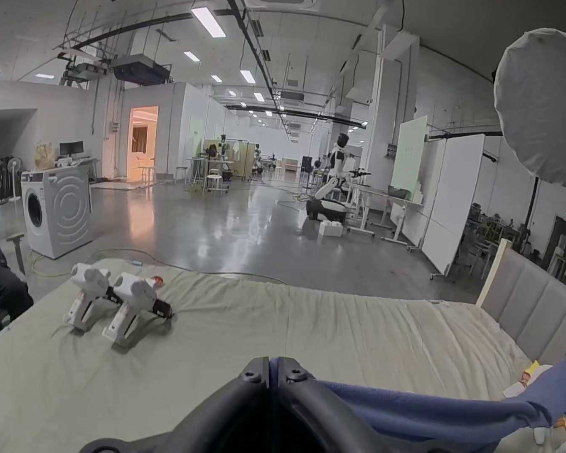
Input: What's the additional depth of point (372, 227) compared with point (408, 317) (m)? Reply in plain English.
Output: Estimated 3.41 m.
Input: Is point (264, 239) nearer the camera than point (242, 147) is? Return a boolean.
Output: true
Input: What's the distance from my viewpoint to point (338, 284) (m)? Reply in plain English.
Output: 2.05 m or so.
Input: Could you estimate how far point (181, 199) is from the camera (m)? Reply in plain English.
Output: Close to 4.45 m.
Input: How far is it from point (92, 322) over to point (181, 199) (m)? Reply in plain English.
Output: approx 4.23 m
